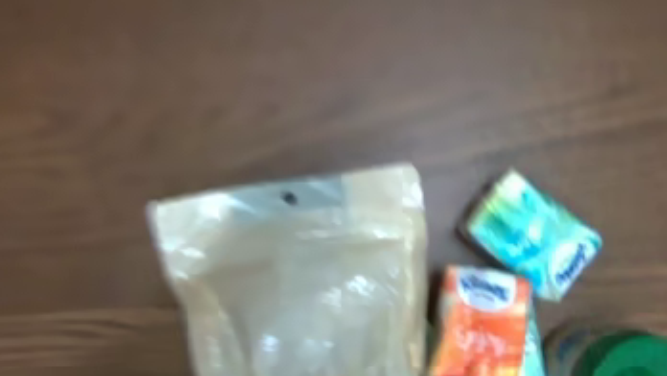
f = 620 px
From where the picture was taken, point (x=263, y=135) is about 40.6cm away.
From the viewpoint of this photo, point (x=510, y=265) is 36.8cm away.
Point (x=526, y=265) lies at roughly 36.7cm from the camera.
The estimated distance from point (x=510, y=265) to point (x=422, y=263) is 5.4cm.
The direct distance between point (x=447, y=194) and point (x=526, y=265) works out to 6.9cm.
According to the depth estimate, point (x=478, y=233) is 37.1cm from the camera.
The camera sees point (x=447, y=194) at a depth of 40.1cm.
